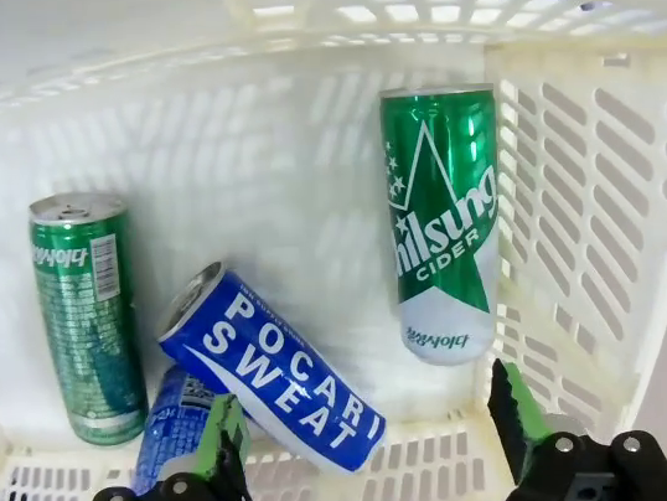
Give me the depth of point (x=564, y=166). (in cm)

Roughly 16.3 cm

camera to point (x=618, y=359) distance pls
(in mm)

Roughly 138 mm

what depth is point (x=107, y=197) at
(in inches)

Roughly 8.1 in

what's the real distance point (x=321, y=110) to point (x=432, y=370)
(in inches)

Roughly 6.7 in

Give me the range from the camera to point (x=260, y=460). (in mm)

Roughly 268 mm

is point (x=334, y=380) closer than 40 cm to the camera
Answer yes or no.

Yes

